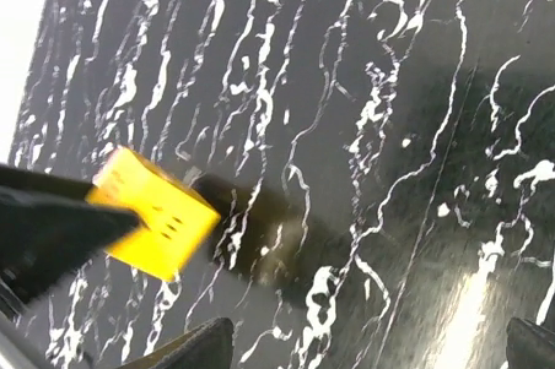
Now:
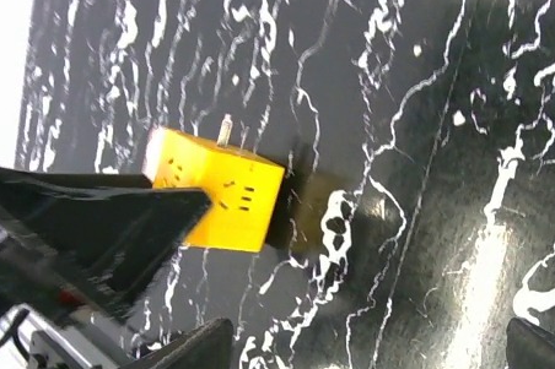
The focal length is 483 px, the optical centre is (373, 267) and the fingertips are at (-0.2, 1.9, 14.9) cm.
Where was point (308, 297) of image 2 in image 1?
[290, 368]
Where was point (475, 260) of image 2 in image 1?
[455, 346]
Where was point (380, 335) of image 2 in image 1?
out of view
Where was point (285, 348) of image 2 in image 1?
out of view
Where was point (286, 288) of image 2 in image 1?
[268, 358]
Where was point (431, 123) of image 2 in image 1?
[417, 211]
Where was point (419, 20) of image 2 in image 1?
[409, 115]
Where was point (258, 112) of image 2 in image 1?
[250, 182]
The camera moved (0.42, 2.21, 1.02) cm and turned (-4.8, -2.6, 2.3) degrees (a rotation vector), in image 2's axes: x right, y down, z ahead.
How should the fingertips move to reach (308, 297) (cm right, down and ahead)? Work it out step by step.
In image 1: (290, 368)
Lens distortion: small
Without the rotation = (290, 368) rotated by (4.8, 2.6, -2.3) degrees = (317, 329)
Shift in y = 329 - 297 = 32 px
Pixels from centre = 329 - 267 = 62 px
Depth = (focal length × move down - pixels from centre × move ahead) / shift = (483 × 2.21 - 62 × 1.02) / 32 = (1067.43 - 63.24) / 32 = 1004.19 / 32 = 31.4 cm
Right of the camera = (x - centre x) × depth / focal length = (308 - 373) × 31.4 / 483 = -4.2 cm
Down from the camera = (y - centre y) × depth / focal length = (297 - 267) × 31.4 / 483 = 2.0 cm
From the fingertips = (right, down, depth) - fingertips = (-4.2, 2.0, 31.4) - (-0.2, 1.9, 14.9) = (-4.0, 0.1, 16.5) cm
Would the fingertips close on that exact spot? no
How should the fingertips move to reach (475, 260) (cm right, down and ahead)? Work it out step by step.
In image 1: (455, 346)
Lens distortion: small
Without the rotation = (455, 346) rotated by (4.8, 2.6, -2.3) degrees = (479, 302)
Shift in y = 302 - 260 = 42 px
Pixels from centre = 302 - 267 = 35 px
Depth = (focal length × move down - pixels from centre × move ahead) / shift = (483 × 2.21 - 35 × 1.02) / 42 = (1067.43 - 35.7) / 42 = 1031.73 / 42 = 24.6 cm
Right of the camera = (x - centre x) × depth / focal length = (475 - 373) × 24.6 / 483 = 5.2 cm
Down from the camera = (y - centre y) × depth / focal length = (260 - 267) × 24.6 / 483 = -0.4 cm
From the fingertips = (right, down, depth) - fingertips = (5.2, -0.4, 24.6) - (-0.2, 1.9, 14.9) = (5.4, -2.3, 9.7) cm
Would the fingertips close on that exact spot? no
